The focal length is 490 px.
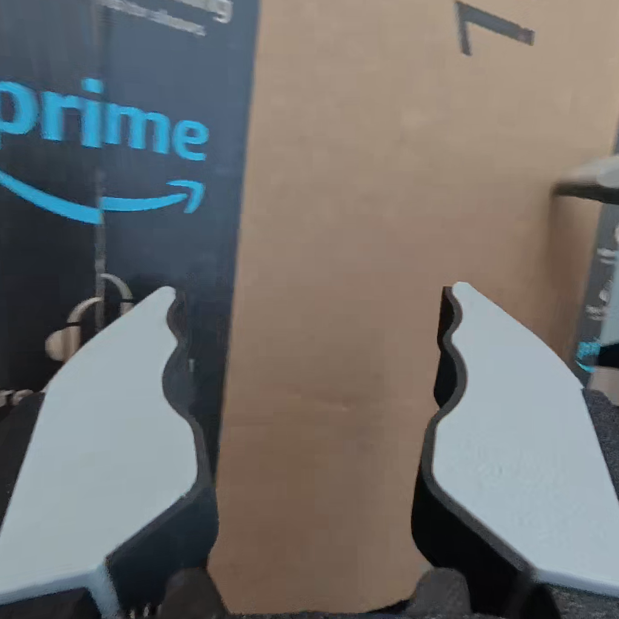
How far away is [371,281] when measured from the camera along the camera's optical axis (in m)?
0.172

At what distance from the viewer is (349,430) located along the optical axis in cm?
18.2

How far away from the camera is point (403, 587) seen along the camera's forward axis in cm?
21.3

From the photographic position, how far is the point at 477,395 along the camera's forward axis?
8.7cm

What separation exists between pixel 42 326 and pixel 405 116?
128 mm

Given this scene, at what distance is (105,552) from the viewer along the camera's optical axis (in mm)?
63

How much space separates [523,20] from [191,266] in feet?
0.486

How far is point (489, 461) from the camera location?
0.074 m

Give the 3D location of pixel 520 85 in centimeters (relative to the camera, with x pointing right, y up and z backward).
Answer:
(7.9, 8.3, -18.3)

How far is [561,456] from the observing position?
7.4 cm

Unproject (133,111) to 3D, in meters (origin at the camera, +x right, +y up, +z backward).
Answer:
(-0.045, 0.051, -0.129)

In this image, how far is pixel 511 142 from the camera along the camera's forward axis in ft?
0.613

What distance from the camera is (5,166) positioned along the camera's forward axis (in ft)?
0.389

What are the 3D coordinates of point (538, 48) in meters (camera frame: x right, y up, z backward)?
(0.086, 0.097, -0.183)
